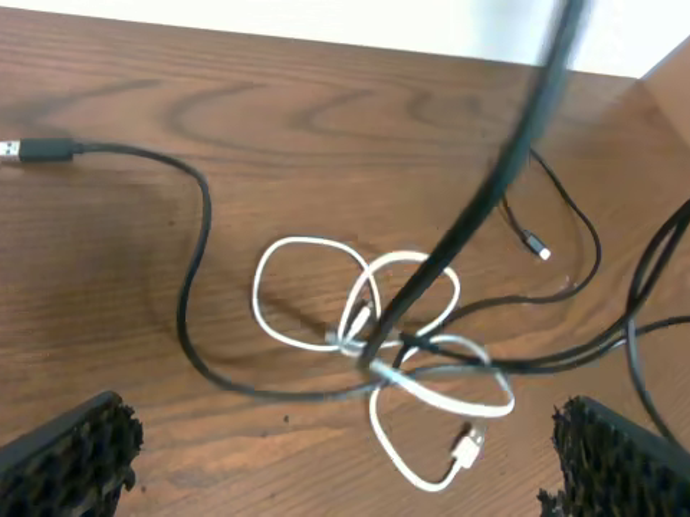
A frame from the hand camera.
Input: how much do i slide the jaws over and up or down so they're lined up on the black USB plug seen at (x=32, y=150)
Output: To center the black USB plug seen at (x=32, y=150) on the tool axis, the gripper moves 19.5 centimeters left and 0.7 centimeters up.
Input: How far must the jaws travel forward to reach the level of the black USB plug seen at (x=32, y=150)?
Output: The fingertips would draw level with the black USB plug seen at (x=32, y=150) after a forward move of 21.3 centimeters.
